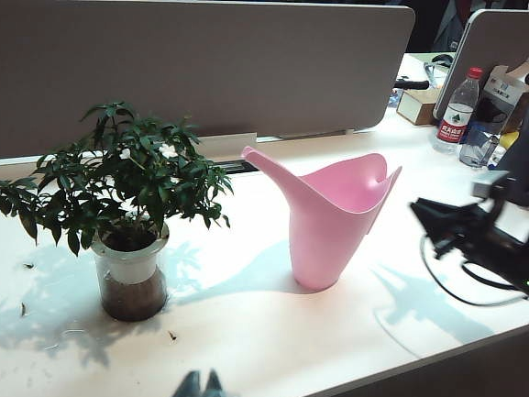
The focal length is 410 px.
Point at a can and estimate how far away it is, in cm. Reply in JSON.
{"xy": [336, 221], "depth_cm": 59.6}
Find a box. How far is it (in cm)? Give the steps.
Location: (419, 103)
Opposite edges: (399, 100), (433, 107)
Apparent size = √((433 - 399)² + (107 - 100)²) = 35 px
True size ≈ 11.9 cm
Distance = focal length × true size / apparent size = 410 × 11.9 / 35 = 139.4 cm
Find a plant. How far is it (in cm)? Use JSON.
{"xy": [130, 192], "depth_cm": 47.9}
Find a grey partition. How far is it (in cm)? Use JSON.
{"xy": [172, 64], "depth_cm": 92.0}
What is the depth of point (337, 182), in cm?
68.6
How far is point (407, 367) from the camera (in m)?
0.634
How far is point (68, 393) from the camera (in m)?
0.543
